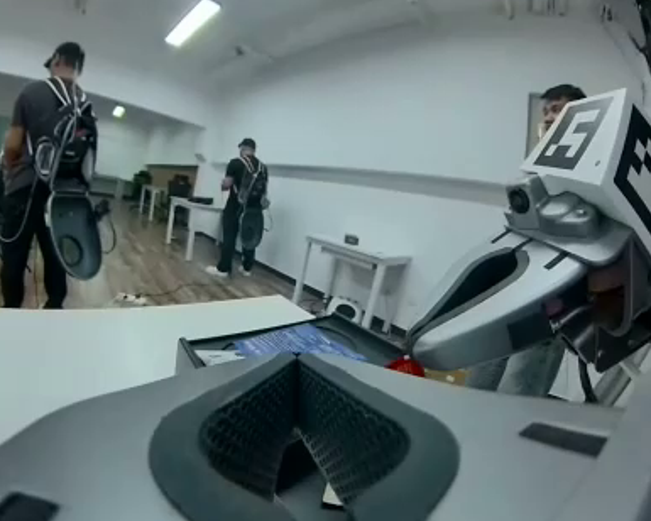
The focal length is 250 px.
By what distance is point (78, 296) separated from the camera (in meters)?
1.42

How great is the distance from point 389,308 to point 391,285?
22.2 centimetres

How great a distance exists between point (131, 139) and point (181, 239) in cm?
282.2

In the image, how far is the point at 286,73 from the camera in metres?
2.93

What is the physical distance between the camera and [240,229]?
2697mm

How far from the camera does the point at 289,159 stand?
2978 mm

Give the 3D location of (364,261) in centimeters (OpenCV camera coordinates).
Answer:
(30.6, 0.9, 202.4)

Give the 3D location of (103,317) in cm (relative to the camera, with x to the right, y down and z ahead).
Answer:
(-34.3, 10.0, 31.7)

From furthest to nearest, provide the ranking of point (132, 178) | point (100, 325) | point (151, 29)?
point (132, 178), point (151, 29), point (100, 325)

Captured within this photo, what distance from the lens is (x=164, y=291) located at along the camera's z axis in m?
2.03

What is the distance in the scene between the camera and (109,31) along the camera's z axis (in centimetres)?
205.7

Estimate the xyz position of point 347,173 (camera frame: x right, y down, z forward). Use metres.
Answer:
(0.239, -0.895, 2.554)

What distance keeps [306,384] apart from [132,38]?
5.01 metres

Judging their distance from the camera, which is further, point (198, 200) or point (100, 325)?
point (198, 200)

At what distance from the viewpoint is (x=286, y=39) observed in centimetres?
259.0

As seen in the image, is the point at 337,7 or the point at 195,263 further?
the point at 195,263

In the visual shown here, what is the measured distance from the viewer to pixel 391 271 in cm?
235.0

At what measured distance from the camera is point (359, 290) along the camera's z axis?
2.56m

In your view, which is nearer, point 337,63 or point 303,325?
point 303,325

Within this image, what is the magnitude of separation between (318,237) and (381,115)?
4.415 feet

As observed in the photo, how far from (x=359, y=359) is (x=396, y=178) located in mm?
2228

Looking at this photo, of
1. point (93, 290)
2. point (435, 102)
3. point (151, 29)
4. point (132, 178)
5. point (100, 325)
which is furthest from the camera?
point (132, 178)

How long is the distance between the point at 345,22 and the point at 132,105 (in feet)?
11.27
